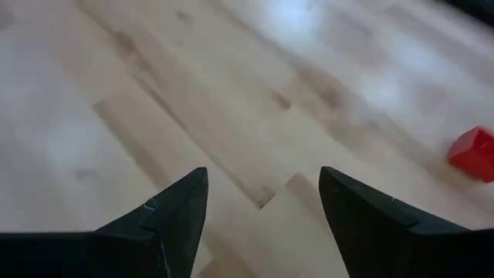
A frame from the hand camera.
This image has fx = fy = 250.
- How far do I need to slide sideways to line up with the red bar block, in centimeters?
- I'd say 16.5 centimetres to the right.
- How far does the arm still need to advance before the fingertips are even with the red bar block, in centimeters?
- About 8.2 centimetres, forward only.
